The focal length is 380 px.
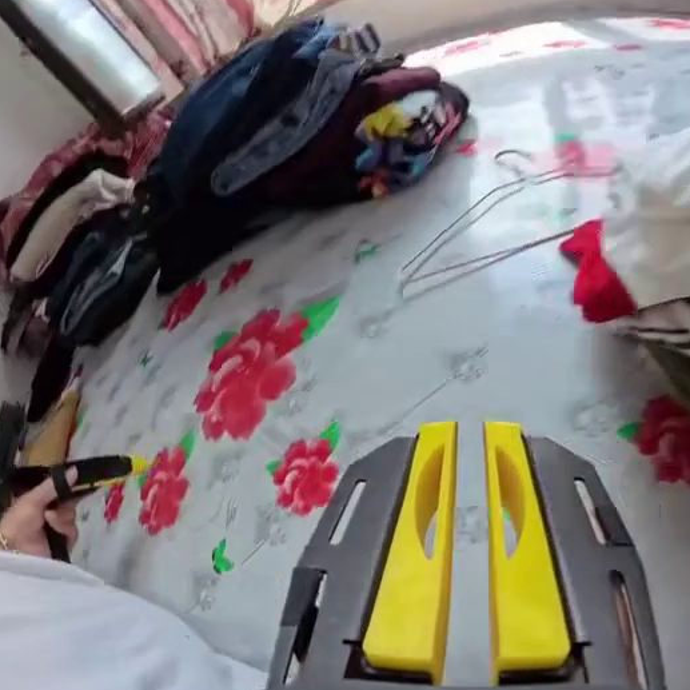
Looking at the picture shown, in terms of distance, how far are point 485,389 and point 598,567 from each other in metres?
0.213

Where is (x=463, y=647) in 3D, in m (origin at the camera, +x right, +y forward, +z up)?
(0.061, 0.162, -0.173)

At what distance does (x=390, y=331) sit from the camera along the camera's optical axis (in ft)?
1.121

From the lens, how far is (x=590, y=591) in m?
0.047

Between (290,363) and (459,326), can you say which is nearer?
(459,326)

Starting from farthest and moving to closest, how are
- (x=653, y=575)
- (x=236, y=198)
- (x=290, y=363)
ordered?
(x=236, y=198) → (x=290, y=363) → (x=653, y=575)

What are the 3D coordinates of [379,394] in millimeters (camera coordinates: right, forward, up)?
(28, 306, -40)

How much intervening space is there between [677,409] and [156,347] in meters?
0.704

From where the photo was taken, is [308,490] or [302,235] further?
[302,235]

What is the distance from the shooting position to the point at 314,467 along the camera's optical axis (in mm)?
299

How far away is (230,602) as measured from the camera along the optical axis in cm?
26.9

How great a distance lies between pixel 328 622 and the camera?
0.057 meters

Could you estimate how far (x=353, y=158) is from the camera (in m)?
0.484

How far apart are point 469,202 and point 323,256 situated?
18.7cm

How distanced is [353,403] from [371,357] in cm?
4.6

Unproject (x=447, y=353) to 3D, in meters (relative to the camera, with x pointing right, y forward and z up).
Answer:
(0.081, 0.294, -0.005)

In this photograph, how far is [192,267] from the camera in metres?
0.700

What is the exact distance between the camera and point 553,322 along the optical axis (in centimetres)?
26.1

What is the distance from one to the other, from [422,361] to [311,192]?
14.09 inches

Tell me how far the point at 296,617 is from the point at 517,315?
0.277m

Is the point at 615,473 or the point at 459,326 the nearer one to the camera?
the point at 615,473

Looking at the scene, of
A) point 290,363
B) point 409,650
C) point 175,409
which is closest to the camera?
point 409,650

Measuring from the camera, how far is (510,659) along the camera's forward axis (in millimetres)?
42
